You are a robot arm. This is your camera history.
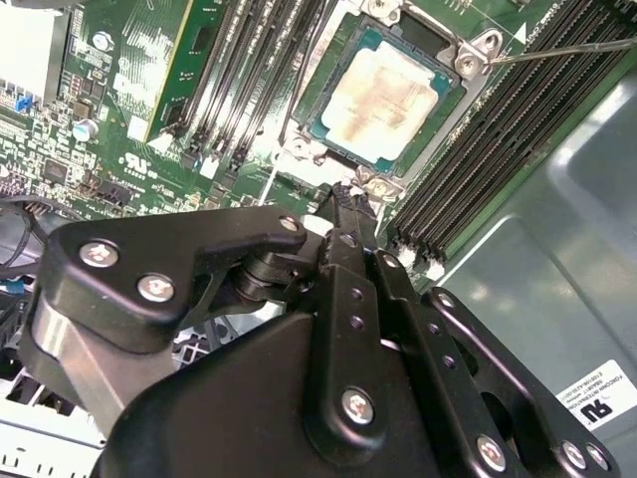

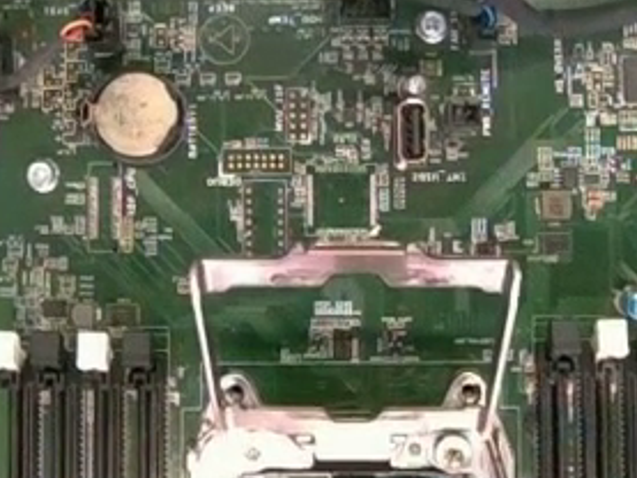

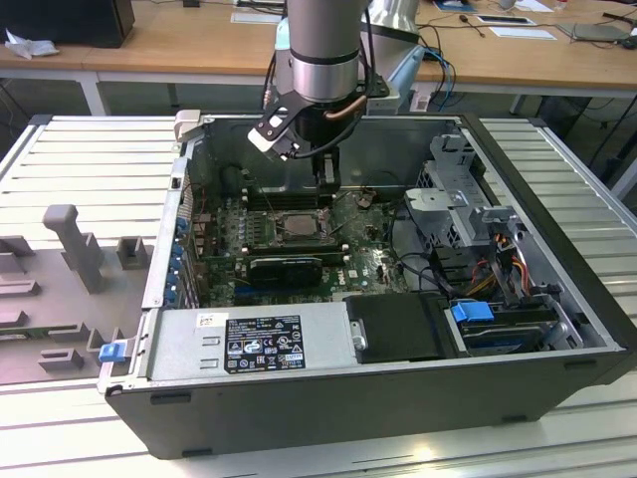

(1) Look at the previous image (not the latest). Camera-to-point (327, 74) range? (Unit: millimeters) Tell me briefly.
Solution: The distance between the lens and point (327, 74) is 219 mm.
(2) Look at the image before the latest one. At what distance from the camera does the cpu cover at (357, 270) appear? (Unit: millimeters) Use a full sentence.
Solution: The distance between the camera and the cpu cover at (357, 270) comes out to 218 mm.
